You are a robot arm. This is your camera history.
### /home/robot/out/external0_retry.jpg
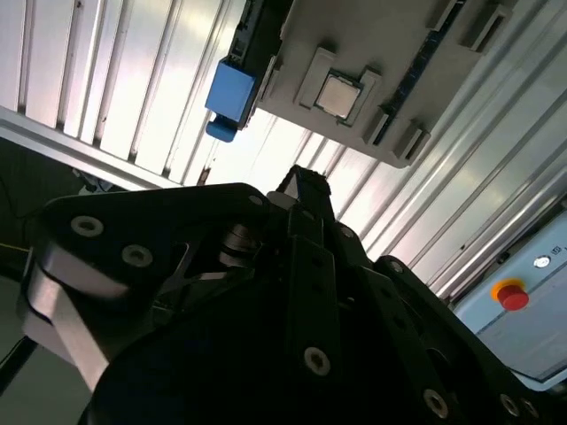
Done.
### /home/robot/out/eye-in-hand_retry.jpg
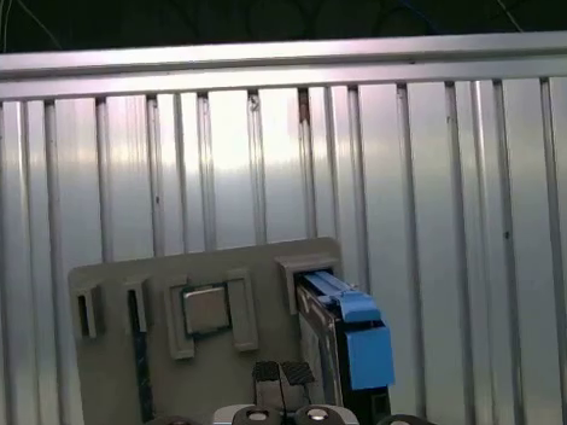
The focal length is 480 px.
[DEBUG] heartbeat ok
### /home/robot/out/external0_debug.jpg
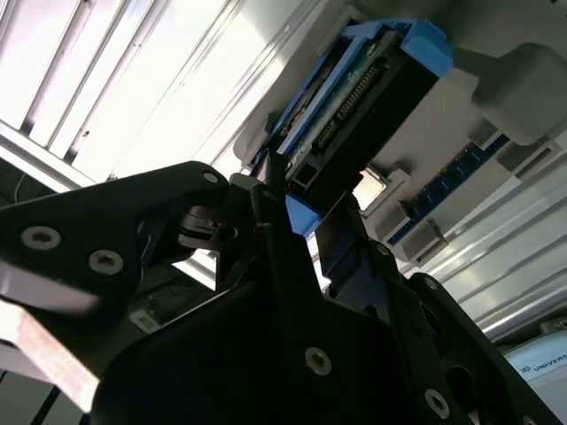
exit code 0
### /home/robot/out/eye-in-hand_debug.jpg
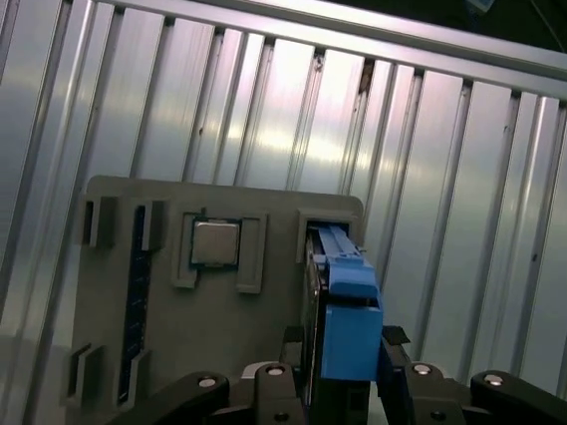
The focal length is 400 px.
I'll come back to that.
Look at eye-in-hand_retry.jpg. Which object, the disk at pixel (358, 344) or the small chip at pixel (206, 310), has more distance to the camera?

the small chip

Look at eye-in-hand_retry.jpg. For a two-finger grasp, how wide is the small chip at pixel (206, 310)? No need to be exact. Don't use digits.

three centimetres

